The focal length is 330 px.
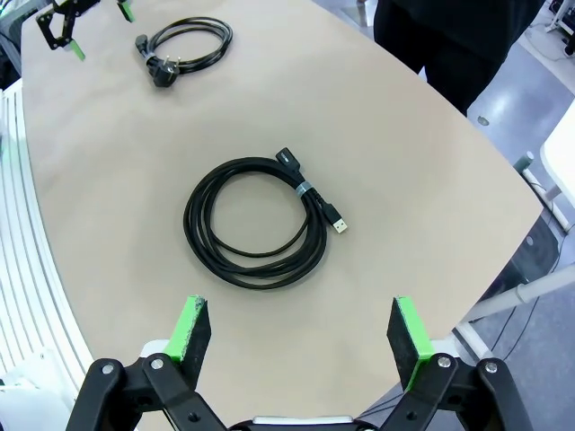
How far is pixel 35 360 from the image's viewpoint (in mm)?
272

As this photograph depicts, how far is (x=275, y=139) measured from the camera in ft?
1.33

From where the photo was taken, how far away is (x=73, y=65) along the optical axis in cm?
47.2

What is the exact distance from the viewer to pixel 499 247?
0.36m

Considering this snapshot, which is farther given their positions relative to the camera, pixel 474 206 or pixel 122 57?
pixel 122 57

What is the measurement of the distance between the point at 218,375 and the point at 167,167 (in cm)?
25.2

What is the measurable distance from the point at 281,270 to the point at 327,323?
0.07 m

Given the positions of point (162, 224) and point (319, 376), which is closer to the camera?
point (319, 376)

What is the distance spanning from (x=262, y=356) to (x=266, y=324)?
32 millimetres

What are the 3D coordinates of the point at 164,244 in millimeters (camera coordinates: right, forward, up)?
(-138, 343, -24)

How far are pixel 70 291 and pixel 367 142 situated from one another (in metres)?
0.41

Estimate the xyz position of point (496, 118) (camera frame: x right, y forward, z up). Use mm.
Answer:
(1284, 1651, 651)

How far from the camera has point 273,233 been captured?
355 millimetres

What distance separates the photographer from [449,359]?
3.42 inches

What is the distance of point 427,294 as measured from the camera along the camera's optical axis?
333 mm

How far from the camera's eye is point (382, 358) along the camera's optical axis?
0.30 m

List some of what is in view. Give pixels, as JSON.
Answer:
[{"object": "USB cable", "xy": [193, 224]}]

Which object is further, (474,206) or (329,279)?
(474,206)
